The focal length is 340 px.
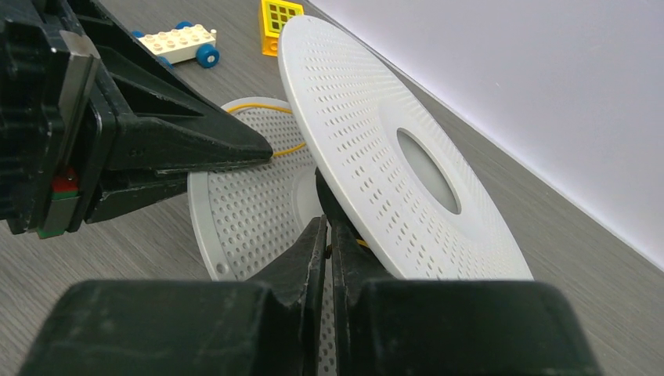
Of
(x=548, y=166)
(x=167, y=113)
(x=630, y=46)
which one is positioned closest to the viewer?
(x=167, y=113)

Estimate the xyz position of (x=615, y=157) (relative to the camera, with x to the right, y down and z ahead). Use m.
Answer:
(0.409, -0.047, 0.488)

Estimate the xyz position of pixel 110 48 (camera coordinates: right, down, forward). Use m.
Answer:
(-0.091, -0.058, 0.137)

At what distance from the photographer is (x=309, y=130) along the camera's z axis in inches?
4.04

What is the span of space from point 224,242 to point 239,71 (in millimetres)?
368

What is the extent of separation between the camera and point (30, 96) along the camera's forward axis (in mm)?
89

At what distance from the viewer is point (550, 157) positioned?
0.538 metres

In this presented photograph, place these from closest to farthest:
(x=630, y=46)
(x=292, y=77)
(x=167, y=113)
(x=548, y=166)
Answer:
(x=292, y=77) < (x=167, y=113) < (x=630, y=46) < (x=548, y=166)

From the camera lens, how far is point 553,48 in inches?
18.04

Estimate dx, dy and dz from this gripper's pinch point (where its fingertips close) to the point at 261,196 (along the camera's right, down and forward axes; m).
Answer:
(-0.033, -0.013, 0.017)

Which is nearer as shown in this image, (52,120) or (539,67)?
(52,120)

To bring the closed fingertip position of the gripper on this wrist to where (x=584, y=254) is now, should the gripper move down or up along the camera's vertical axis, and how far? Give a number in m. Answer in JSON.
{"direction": "down", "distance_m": 0.074}

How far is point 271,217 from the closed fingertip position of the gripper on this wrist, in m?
0.031

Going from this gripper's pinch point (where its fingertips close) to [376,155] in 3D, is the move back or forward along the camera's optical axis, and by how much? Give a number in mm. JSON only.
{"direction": "back", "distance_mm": 21}

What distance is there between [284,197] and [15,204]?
0.103 m

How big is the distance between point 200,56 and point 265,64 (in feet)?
0.296

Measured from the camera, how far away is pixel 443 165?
0.667ft

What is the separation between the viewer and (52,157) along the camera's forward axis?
94mm

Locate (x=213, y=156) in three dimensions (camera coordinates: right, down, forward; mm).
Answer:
(-50, -14, 140)

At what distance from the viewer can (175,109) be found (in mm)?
139

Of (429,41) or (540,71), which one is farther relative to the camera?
(429,41)

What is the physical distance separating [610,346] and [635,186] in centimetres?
24.4

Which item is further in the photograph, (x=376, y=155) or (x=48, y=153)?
(x=376, y=155)

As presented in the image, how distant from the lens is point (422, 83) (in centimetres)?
58.0

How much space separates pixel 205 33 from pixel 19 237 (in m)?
0.294

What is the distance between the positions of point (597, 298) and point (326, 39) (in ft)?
1.591

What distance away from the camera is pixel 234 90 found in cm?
42.5
